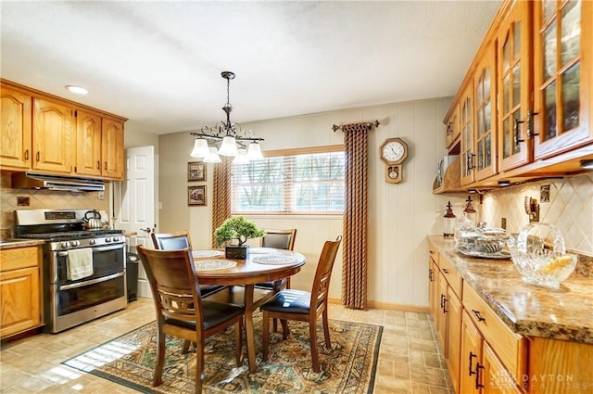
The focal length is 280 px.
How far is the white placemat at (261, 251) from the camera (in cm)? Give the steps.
Edge pixels: (248, 250), (277, 250)
Actual size: about 28.9 cm
Size in pixels = 277 - 248 = 29 px
Depth = focal length * actual size / size in pixels = 280 * 28.9 / 29 = 279.0 cm
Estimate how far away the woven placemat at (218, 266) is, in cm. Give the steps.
Edge pixels: (194, 266), (237, 263)
Actual size: about 33.8 cm
Size in pixels = sqrt((237 - 194)^2 + (266 - 263)^2) = 43 px
Depth = focal length * actual size / size in pixels = 280 * 33.8 / 43 = 220.1 cm
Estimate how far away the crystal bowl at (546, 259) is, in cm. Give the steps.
Edge pixels: (524, 227), (559, 287)
Actual size: about 30.0 cm
Size in pixels = sqrt((559 - 524)^2 + (287 - 227)^2) = 69 px
Depth = focal length * actual size / size in pixels = 280 * 30.0 / 69 = 121.7 cm
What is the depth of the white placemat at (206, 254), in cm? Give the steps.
Edge pixels: (192, 254), (223, 253)
Actual size: about 30.5 cm
Size in pixels = sqrt((223 - 192)^2 + (254 - 253)^2) = 31 px
Depth = focal length * actual size / size in pixels = 280 * 30.5 / 31 = 275.5 cm
